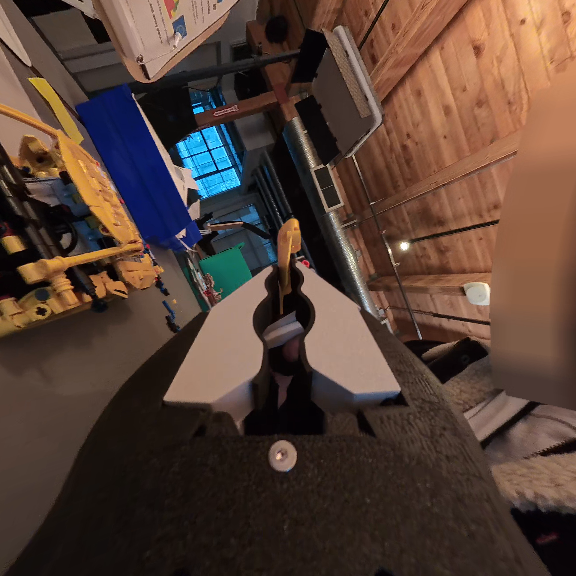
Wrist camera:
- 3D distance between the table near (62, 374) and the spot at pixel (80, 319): 5.5 centimetres
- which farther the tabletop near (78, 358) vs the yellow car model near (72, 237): the tabletop
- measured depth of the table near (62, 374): 15.0 centimetres
